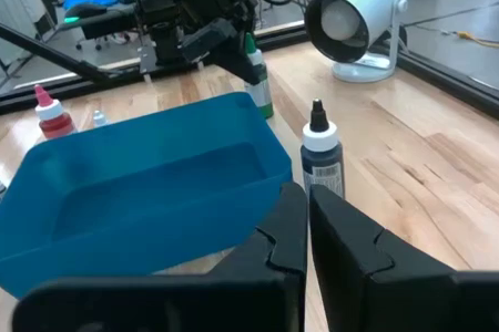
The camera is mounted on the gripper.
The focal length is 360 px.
depth at the red bottle seen at (57, 126) (inches):
17
the blue bin seen at (143, 193) lateral offset from the fingertips (inches; count left as positive):
+6
approach-axis distance from the gripper tips to the green bottle seen at (260, 90) (inches):
15
TCP lateral offset to the green bottle seen at (260, 90) (inches; use signs: + is left):
+1
